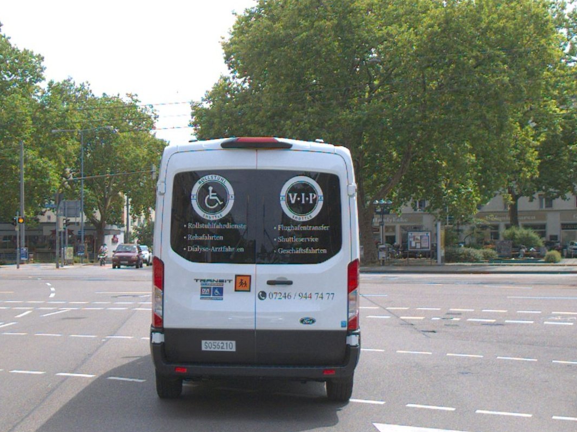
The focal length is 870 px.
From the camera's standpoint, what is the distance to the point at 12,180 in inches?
2722

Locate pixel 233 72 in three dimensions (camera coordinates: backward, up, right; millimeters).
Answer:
(-66819, 10444, -4211)

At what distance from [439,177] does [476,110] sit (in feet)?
39.6

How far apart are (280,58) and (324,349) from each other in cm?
4301

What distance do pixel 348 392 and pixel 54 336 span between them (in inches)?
298

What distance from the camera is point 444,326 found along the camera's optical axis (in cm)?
1560

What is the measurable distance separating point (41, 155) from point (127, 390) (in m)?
66.6

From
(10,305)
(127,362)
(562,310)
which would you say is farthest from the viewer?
(10,305)

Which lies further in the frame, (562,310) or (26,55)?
(26,55)

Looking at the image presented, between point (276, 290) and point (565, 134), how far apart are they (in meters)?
77.2

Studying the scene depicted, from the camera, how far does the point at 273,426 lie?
7.54 m

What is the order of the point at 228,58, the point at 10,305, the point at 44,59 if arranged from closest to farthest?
the point at 10,305
the point at 228,58
the point at 44,59

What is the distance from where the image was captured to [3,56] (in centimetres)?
7205

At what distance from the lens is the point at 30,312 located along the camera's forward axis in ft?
65.4

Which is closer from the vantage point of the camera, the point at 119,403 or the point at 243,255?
the point at 243,255

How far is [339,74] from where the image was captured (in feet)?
188

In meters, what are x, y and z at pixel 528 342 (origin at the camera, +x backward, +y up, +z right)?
(-13.68, -1.86, 3.69)

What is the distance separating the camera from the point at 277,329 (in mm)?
7622

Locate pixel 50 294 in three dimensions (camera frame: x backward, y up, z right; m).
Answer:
(-25.68, -2.24, -7.11)

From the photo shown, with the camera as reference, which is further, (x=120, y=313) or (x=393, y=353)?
(x=120, y=313)

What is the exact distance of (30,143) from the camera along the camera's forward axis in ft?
247

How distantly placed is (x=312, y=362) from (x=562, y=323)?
31.5 ft

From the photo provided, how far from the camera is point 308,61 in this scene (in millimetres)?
49058
